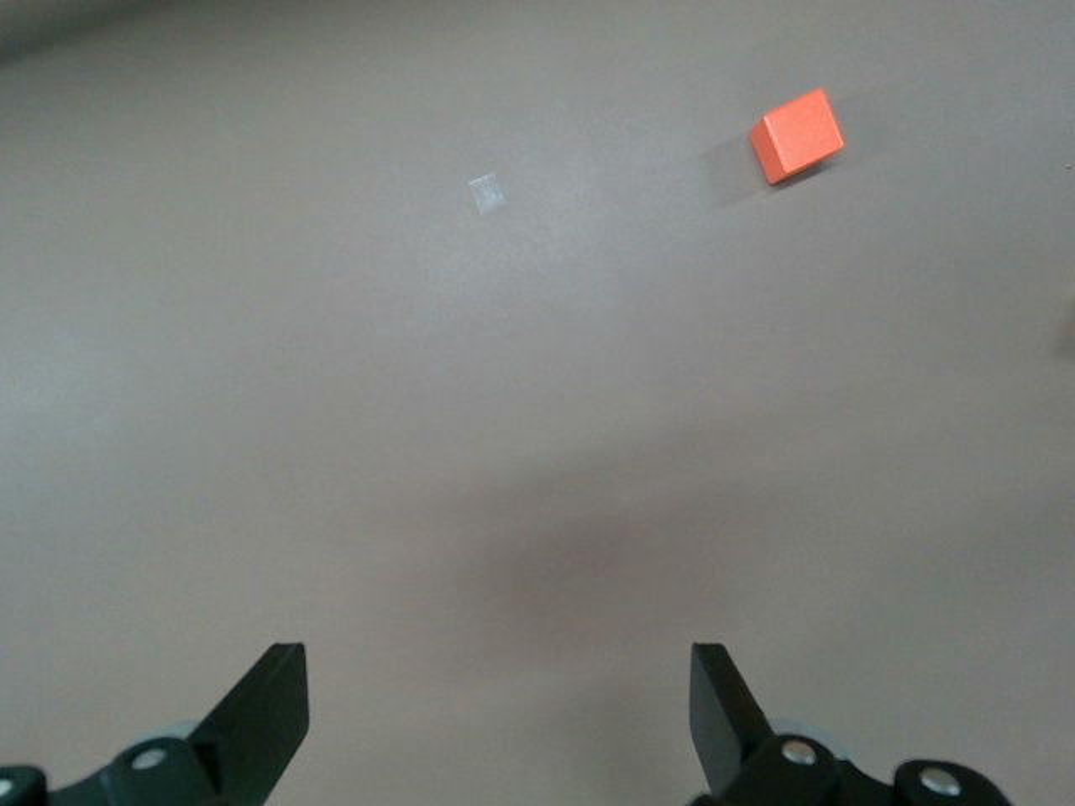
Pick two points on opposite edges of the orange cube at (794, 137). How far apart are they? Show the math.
Physical size ≈ 5.4 cm
Edges: (779, 107), (810, 169)
Size in the image = √((810 - 779)² + (169 - 107)²) = 69 px
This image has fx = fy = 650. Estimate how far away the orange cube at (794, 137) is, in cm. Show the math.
Depth = focal length × physical size / size in the image = 650 × 5.4 / 69 = 50.9 cm
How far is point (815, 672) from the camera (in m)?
0.61
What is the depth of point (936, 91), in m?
0.54
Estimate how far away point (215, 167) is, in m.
0.58
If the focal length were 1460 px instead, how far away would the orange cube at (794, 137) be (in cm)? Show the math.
Depth = focal length × physical size / size in the image = 1460 × 5.4 / 69 = 114.3 cm
